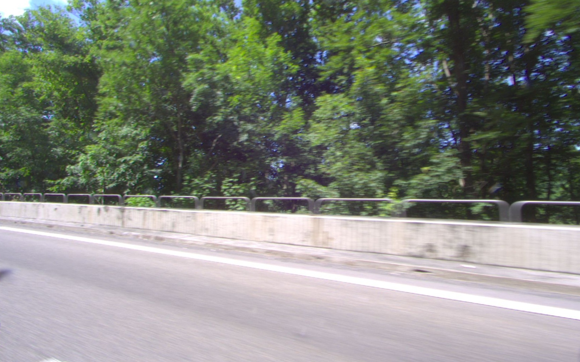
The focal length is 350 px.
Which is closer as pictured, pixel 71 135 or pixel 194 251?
pixel 194 251

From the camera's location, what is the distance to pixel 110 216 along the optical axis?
12889 millimetres

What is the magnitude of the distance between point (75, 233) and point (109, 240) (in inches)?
90.4

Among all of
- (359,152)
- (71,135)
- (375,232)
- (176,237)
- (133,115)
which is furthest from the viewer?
(71,135)

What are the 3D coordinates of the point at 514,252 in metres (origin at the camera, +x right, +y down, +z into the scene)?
(3.80, 1.17, 5.66)

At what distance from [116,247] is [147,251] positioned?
123cm

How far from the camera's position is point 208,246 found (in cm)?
885

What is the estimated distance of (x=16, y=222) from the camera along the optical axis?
15.4 meters

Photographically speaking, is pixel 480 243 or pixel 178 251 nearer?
pixel 480 243

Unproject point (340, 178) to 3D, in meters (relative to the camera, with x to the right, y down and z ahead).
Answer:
(2.11, -0.09, 14.27)

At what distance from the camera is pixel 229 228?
9475 mm

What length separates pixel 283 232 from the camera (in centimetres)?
843

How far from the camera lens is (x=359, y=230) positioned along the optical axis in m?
7.29

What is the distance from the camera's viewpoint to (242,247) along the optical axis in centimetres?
822

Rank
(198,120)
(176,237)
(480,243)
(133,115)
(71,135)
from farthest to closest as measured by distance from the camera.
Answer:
1. (71,135)
2. (198,120)
3. (133,115)
4. (176,237)
5. (480,243)

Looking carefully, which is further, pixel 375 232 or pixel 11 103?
pixel 11 103

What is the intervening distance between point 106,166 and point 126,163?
80.5 inches

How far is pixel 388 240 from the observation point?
6.92 metres

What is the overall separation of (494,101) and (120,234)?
42.9ft

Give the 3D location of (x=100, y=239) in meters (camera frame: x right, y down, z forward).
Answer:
(-5.54, 1.66, 10.39)

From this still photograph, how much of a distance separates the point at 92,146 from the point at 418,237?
1002 inches

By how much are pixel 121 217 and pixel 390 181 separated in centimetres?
970

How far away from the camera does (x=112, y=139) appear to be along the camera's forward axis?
22.3 metres
